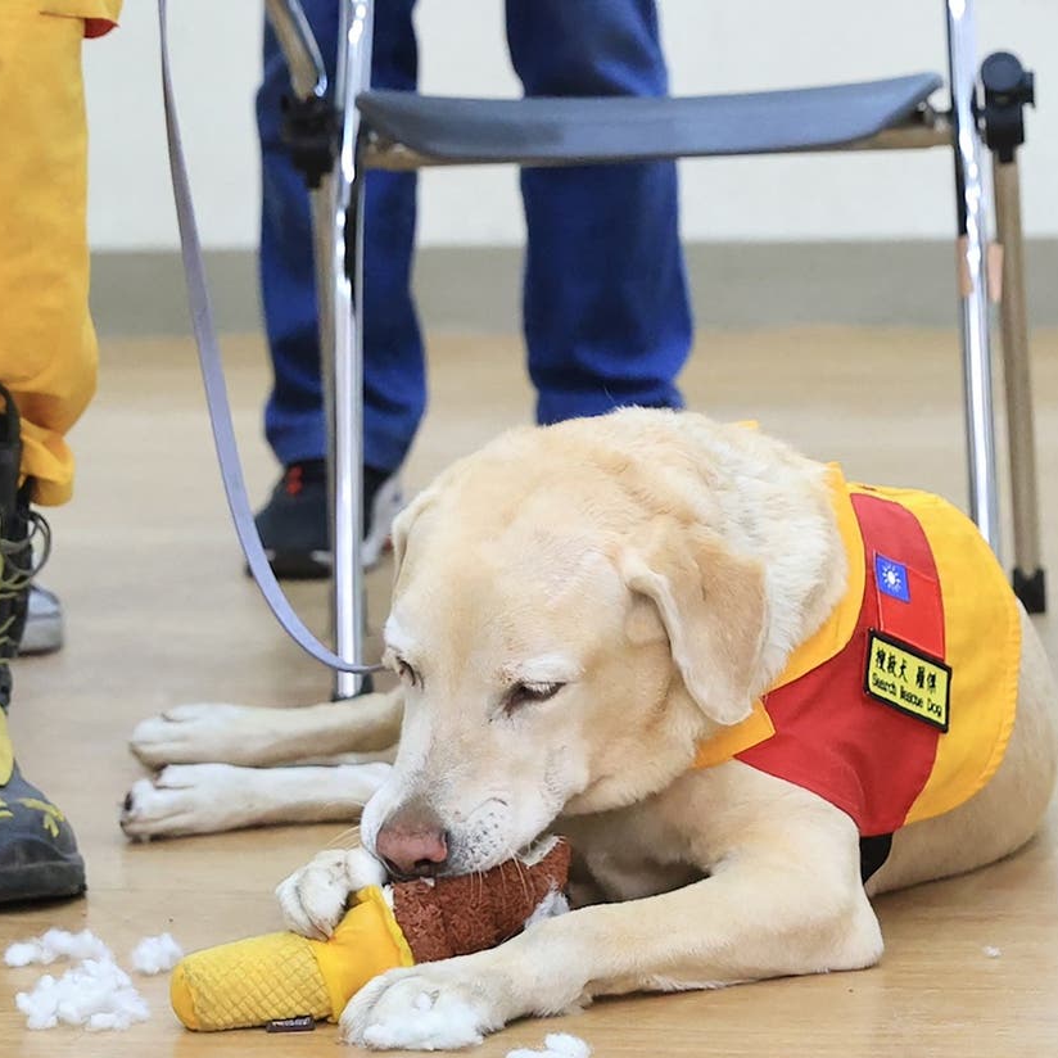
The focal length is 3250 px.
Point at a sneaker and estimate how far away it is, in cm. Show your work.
Position in the image: (310, 520)
Opposite edges: (260, 538), (402, 494)
Apparent size = √((402 - 260)² + (538 - 494)²) = 149 px
Physical size ≈ 13.5 cm
Depth = focal length · physical size / apparent size = 3250 · 13.5 / 149 = 294.5 cm
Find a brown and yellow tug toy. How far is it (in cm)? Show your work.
Position in the image: (362, 944)
Opposite edges: (175, 1011), (566, 876)
Apparent size = √((566 - 175)² + (1011 - 876)²) = 414 px
Physical size ≈ 23.2 cm
Depth = focal length · physical size / apparent size = 3250 · 23.2 / 414 = 182.1 cm
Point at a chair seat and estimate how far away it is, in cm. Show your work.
Position in the image: (638, 123)
Opposite edges: (370, 132), (939, 86)
Apparent size = √((939 - 370)² + (132 - 86)²) = 571 px
Physical size ≈ 41.6 cm
Depth = focal length · physical size / apparent size = 3250 · 41.6 / 571 = 236.8 cm
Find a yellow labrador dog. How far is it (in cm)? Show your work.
Position in the image: (646, 717)
Opposite edges: (122, 817), (1039, 647)
Apparent size = √((1039 - 122)² + (817 - 647)²) = 933 px
Physical size ≈ 53.9 cm
Depth = focal length · physical size / apparent size = 3250 · 53.9 / 933 = 187.8 cm
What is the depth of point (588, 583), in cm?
183.6
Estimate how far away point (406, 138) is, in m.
2.39
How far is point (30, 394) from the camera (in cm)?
208.1
